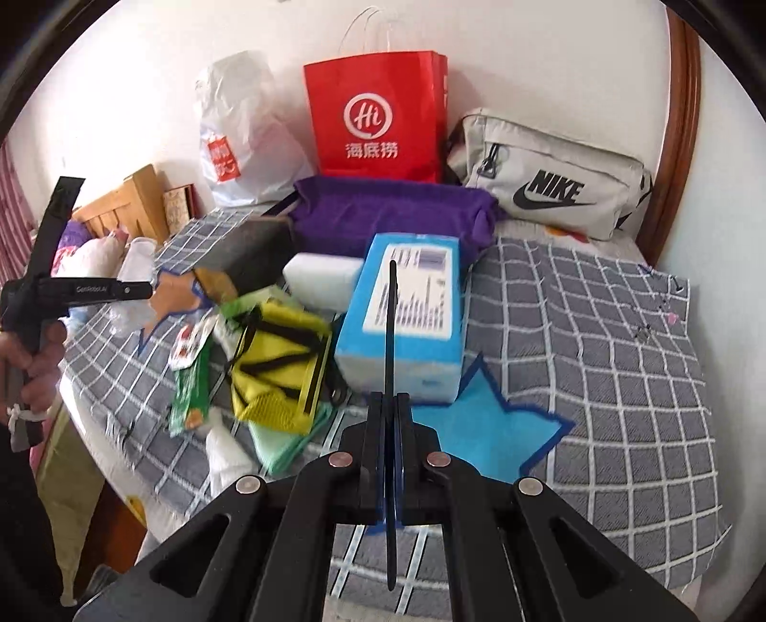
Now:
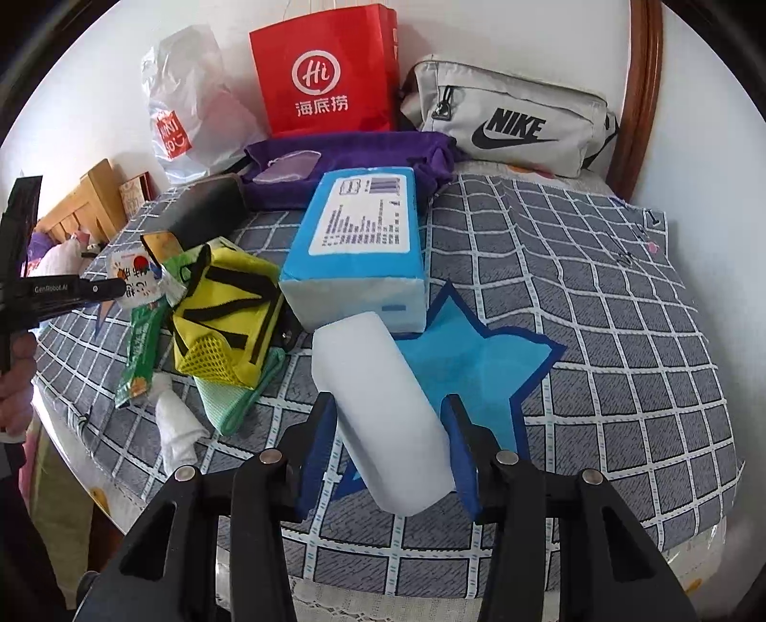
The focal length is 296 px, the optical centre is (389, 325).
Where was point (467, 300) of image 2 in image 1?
[494, 374]
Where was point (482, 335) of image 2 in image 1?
[503, 409]
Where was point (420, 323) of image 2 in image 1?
[452, 395]
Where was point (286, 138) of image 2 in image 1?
[335, 177]
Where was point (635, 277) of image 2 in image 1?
[649, 353]
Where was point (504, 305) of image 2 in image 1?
[526, 381]
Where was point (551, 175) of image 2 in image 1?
[585, 238]
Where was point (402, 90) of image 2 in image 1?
[450, 139]
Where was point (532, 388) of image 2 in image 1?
[539, 459]
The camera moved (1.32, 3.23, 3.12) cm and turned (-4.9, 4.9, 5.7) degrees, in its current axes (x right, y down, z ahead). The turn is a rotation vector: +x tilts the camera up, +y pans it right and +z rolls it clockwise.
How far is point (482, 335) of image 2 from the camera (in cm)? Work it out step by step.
Match in image 1: (503, 409)
Lens distortion: too large to triangulate
Estimated depth ≈ 19.8 cm
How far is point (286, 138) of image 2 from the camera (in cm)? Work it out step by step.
Match in image 1: (335, 177)
Lens distortion: too large to triangulate
Estimated depth ≈ 43.2 cm
